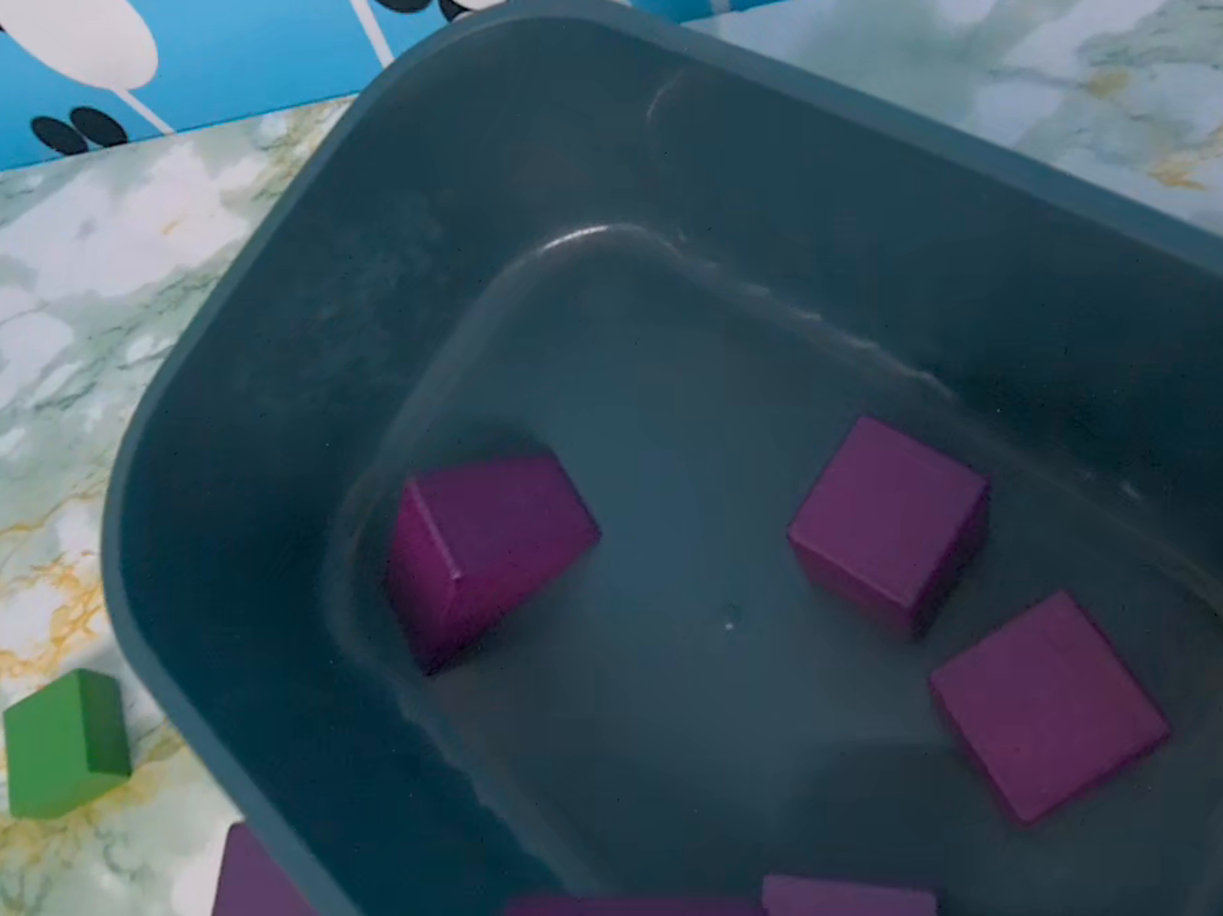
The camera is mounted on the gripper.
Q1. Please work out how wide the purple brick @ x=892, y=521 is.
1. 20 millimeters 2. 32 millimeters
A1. 2

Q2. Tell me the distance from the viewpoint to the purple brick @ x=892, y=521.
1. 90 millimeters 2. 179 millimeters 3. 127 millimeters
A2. 2

